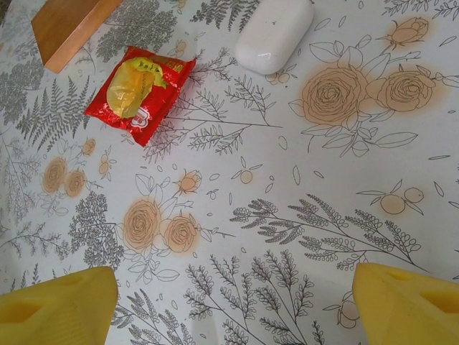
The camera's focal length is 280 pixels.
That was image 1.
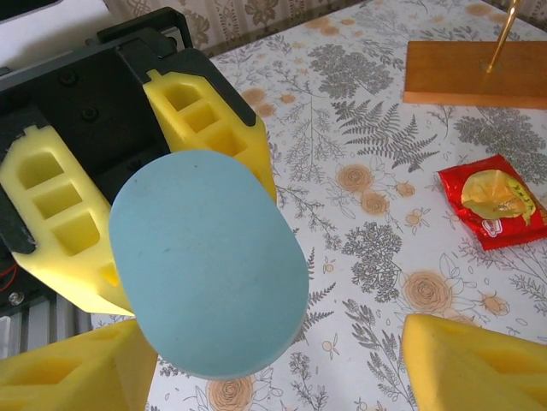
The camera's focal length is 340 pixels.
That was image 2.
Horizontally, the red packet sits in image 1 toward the left.
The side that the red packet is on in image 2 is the right.
